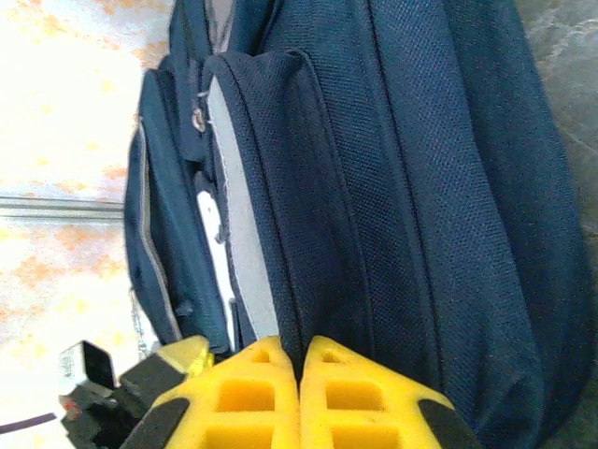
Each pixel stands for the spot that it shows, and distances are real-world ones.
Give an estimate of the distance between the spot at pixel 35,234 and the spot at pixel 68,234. Just about 5.3 cm.
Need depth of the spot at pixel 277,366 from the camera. The depth is 7.6 cm.
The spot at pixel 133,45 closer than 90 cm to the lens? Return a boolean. true
